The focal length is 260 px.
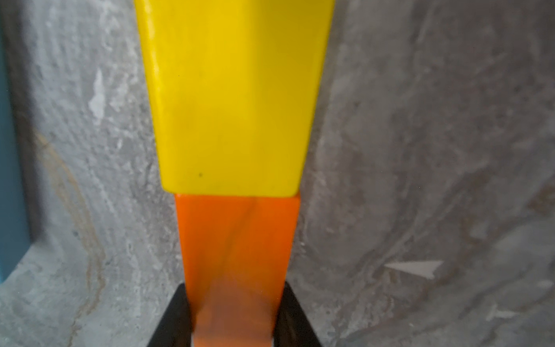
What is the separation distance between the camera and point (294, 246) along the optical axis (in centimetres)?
9.2

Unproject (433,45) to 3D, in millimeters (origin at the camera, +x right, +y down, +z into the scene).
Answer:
(32, -25, 59)

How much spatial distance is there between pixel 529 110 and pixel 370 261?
57mm

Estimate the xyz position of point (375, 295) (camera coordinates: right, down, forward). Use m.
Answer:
(0.036, 0.043, 0.113)

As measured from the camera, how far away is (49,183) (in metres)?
0.068

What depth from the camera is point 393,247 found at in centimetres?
9.7

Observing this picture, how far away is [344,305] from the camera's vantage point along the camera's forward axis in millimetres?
116

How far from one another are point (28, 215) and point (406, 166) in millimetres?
114

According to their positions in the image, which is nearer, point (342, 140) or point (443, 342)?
point (342, 140)

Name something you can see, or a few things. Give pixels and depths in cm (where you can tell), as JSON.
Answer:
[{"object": "yellow body block", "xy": [231, 58]}, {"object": "orange body block", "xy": [235, 242], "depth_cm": 6.6}]

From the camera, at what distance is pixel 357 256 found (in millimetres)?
98

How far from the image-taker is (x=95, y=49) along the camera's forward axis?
0.162 feet

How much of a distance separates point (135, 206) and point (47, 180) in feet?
0.084

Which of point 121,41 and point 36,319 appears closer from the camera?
point 121,41

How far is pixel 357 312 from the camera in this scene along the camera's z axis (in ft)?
0.393

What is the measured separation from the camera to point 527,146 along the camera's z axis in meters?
0.077

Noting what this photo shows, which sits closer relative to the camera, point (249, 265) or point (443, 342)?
point (249, 265)
